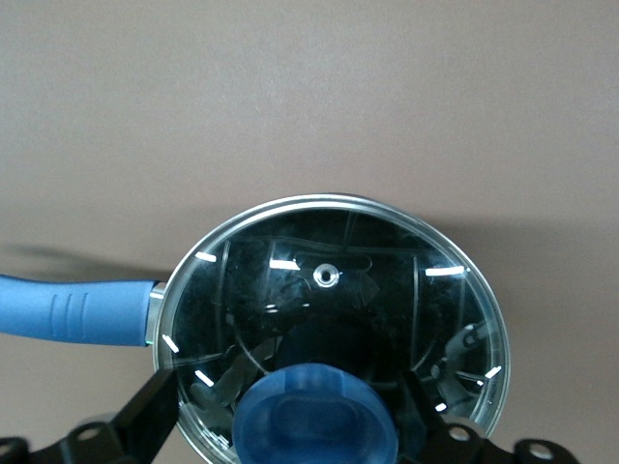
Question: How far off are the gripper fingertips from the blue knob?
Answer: It measures 28 millimetres.

